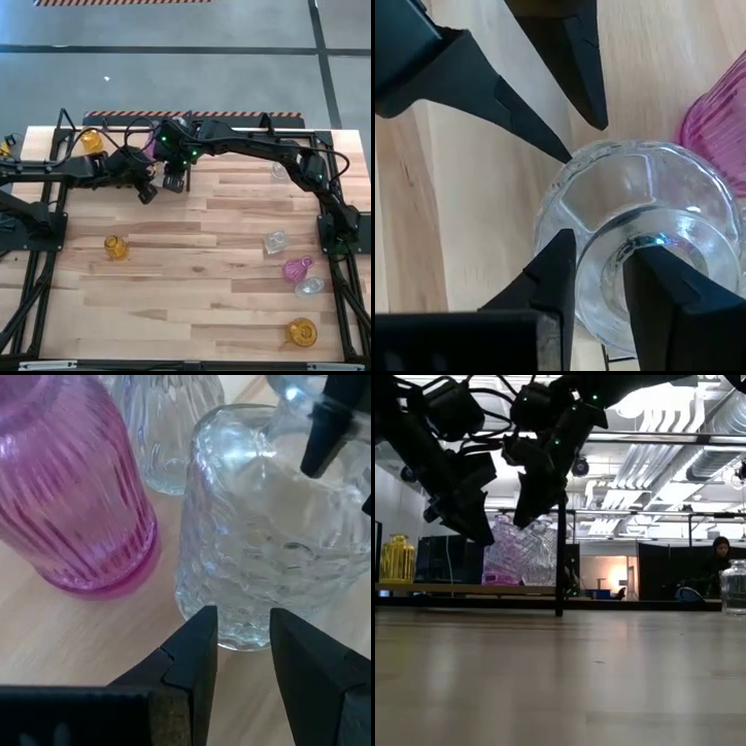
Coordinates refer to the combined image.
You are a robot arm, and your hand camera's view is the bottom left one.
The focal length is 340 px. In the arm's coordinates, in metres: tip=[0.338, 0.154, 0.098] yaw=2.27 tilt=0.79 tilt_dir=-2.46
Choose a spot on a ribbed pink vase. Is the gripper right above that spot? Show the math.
Ribbed pink vase: pixel (41, 478)
Going straight down, the gripper lands at: (232, 668)
Gap right in the picture ≈ -0.063 m
Gap up in the picture ≈ 0.036 m
Picture right, in the arm's axes = (cos(yaw), sin(yaw)) = (cos(2.27), sin(2.27)) = (-0.644, 0.765)
Picture up, in the arm's axes = (-sin(yaw), cos(yaw)) = (-0.765, -0.644)
Move = gap right × picture right + gap up × picture up = -0.063 × (-0.644, 0.765) + 0.036 × (-0.765, -0.644) = (0.013, -0.071) m
Target = tip + move = (0.338, 0.154) + (0.013, -0.071) = (0.351, 0.083) m
Length of the move = √(0.013² + (-0.071)²) = 0.072 m
Lined up (within 0.02 m)? 0.072 ≥ 0.02, so no
